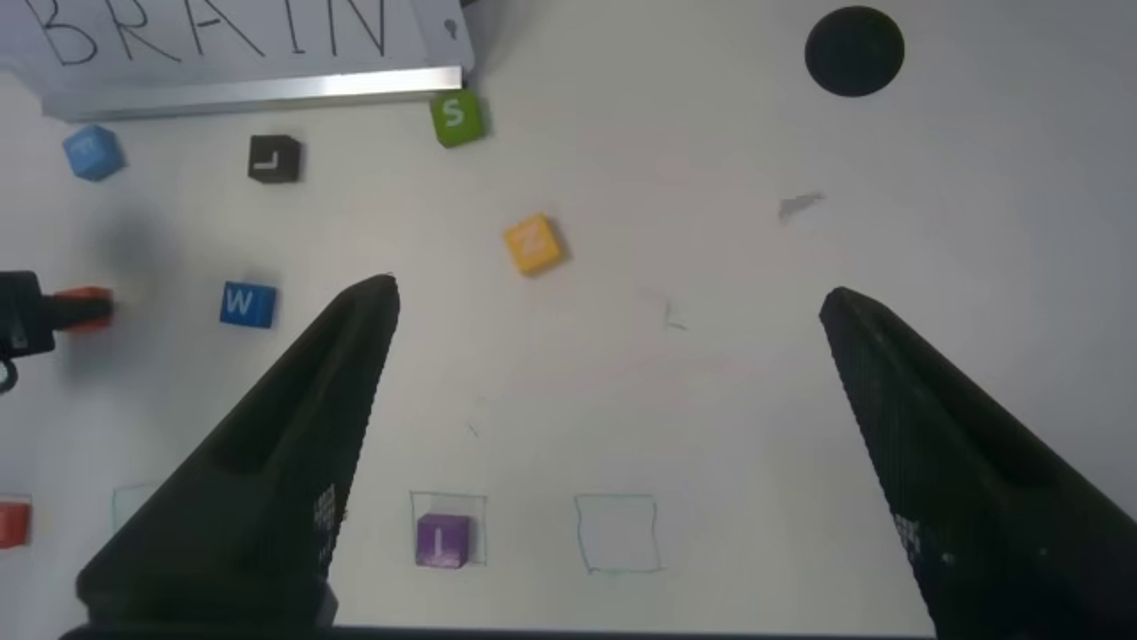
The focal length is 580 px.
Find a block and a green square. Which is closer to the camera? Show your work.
Block: pixel (93, 150), depth ≈ 42.0 cm
Green square: pixel (455, 109), depth ≈ 37.8 cm
Comparison: 37.8 < 42.0
Closer: green square
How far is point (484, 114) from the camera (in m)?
0.39
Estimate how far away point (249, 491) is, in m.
0.07
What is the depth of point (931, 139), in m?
0.35
